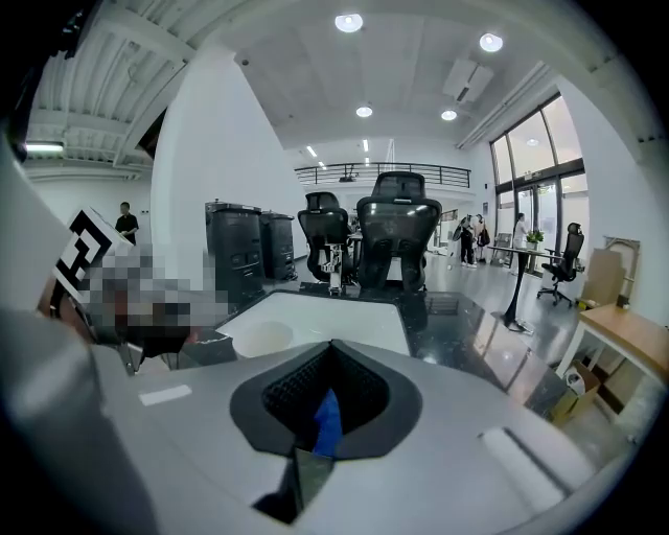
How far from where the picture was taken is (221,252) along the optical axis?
1104 millimetres

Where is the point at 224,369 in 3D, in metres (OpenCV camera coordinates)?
(-0.052, 0.050, 0.058)

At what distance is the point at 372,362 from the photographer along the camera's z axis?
72 millimetres

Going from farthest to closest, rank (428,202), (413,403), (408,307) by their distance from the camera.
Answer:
1. (428,202)
2. (408,307)
3. (413,403)

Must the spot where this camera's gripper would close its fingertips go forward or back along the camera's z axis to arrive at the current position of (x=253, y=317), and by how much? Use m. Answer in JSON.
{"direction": "forward", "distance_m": 0.292}

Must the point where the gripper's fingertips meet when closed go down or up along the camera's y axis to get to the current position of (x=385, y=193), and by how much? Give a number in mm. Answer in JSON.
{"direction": "up", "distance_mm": 473}

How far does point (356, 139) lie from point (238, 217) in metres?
5.370

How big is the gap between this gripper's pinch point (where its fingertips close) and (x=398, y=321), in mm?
358

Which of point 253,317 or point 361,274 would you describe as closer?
point 253,317

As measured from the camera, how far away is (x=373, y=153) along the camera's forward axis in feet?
16.324

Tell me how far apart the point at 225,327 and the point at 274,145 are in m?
3.529

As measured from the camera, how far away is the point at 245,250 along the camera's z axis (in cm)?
131.0

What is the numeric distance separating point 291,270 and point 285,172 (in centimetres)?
234.5

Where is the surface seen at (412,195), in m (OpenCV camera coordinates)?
(0.451, -0.397, 0.810)

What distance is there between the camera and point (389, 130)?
4.227 metres

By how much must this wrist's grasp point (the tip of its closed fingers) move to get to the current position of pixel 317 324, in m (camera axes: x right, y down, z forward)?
(-0.036, 0.100, 0.282)

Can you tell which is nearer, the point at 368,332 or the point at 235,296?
the point at 368,332

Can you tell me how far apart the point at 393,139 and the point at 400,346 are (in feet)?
21.747

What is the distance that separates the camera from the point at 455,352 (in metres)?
0.239

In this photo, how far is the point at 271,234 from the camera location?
1.843 meters

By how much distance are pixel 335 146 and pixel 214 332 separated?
6.320 meters

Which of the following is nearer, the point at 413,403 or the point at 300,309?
the point at 413,403

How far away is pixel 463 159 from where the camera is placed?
4122mm

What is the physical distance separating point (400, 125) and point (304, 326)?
652.3 centimetres

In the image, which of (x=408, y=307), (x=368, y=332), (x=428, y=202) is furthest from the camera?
(x=428, y=202)

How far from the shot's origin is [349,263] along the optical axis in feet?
4.729

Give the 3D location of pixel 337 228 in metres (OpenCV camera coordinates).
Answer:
(0.028, -0.310, 1.313)
